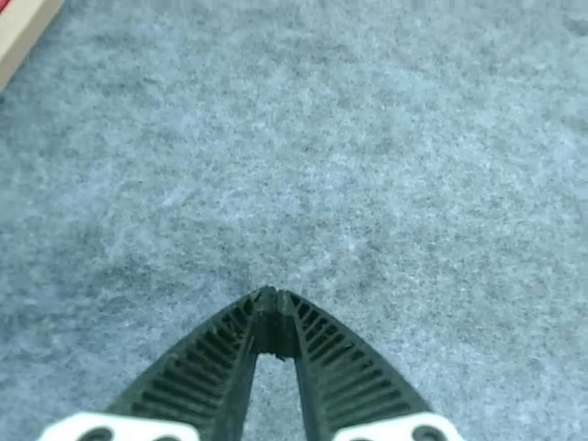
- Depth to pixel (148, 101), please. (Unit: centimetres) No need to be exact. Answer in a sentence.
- In camera coordinates, pixel (148, 101) has a depth of 15 cm.
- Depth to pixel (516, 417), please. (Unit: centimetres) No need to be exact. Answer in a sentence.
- In camera coordinates, pixel (516, 417) has a depth of 15 cm.
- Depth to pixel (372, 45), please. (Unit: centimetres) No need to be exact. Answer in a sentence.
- In camera coordinates, pixel (372, 45) has a depth of 18 cm.
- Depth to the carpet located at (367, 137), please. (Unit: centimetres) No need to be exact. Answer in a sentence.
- In camera coordinates, the carpet located at (367, 137) has a depth of 17 cm.
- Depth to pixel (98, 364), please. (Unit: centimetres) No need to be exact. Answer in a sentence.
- In camera coordinates, pixel (98, 364) has a depth of 13 cm.
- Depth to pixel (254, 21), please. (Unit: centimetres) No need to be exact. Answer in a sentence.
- In camera coordinates, pixel (254, 21) has a depth of 17 cm.
